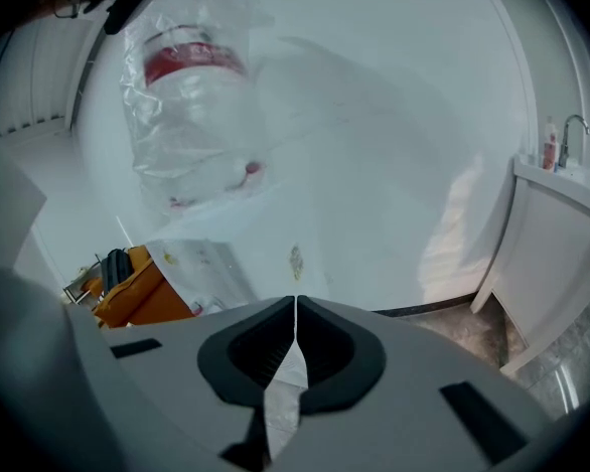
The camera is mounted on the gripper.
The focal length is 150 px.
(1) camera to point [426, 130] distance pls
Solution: 28.0 cm.
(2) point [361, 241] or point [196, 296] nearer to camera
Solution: Point [196, 296].
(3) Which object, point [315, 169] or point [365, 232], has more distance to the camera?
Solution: Point [365, 232].
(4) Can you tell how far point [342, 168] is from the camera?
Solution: 40.0 cm.
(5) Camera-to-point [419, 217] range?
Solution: 41.5 cm.
